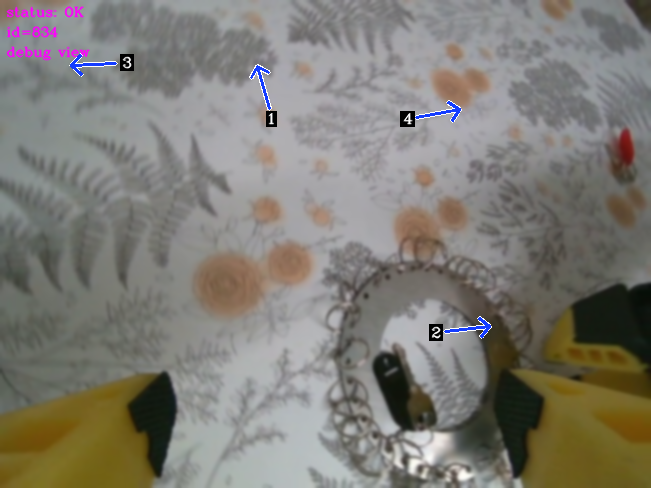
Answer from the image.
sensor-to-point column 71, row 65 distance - 25.4 cm
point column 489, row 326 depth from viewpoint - 29.2 cm
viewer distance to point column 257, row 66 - 30.9 cm
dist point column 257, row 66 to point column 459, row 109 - 19.3 cm
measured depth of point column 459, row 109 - 37.8 cm
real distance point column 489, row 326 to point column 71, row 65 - 33.9 cm
